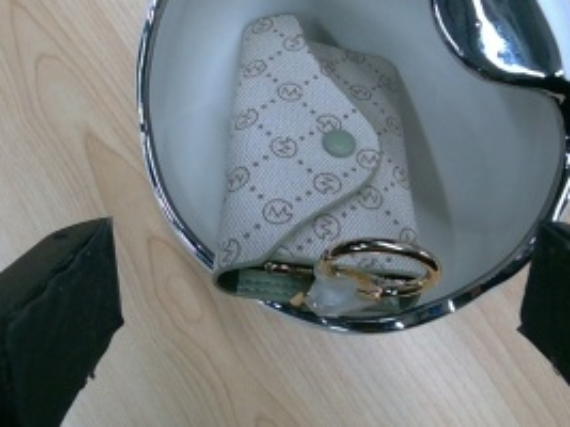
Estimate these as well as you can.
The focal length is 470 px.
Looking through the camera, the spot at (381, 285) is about 4.7 inches away.
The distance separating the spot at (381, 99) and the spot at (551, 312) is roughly 4.2 inches.
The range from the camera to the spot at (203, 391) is 8.5 inches.
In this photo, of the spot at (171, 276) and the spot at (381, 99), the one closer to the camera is the spot at (381, 99).
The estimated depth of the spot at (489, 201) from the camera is 5.7 inches.
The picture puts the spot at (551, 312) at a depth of 3.4 inches.
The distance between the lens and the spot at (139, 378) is 8.4 inches.
